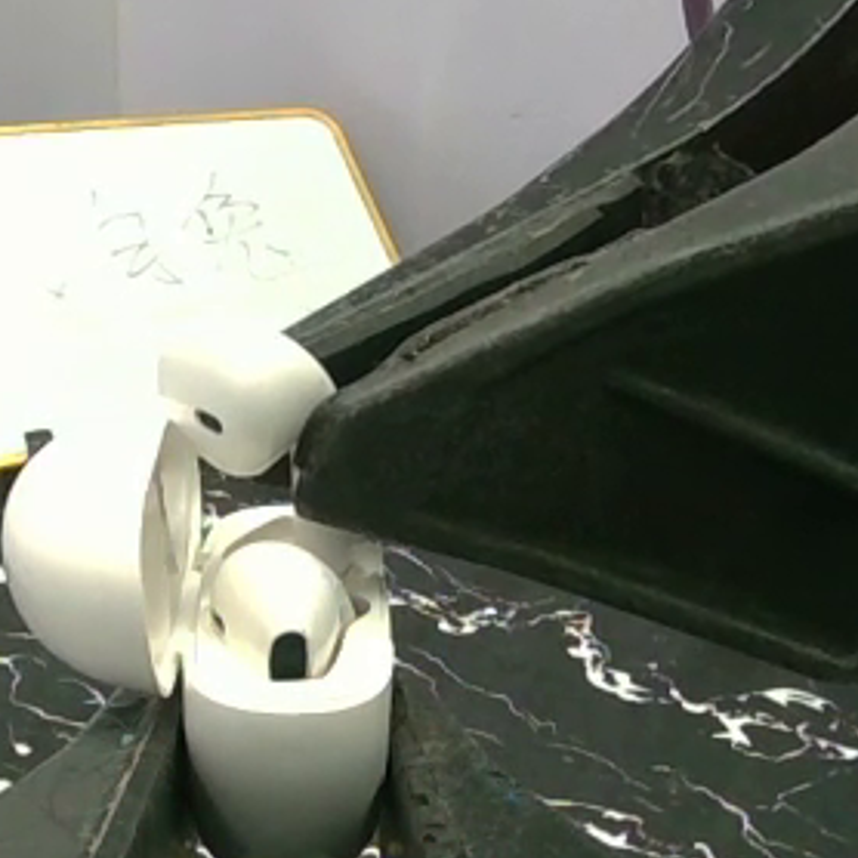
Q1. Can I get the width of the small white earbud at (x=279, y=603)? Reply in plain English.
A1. 0.6 in wide.

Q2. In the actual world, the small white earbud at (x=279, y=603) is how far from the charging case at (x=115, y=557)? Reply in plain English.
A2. Roughly 0.7 in in a straight line.

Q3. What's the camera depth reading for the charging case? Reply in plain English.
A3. Its depth is about 4.3 in.

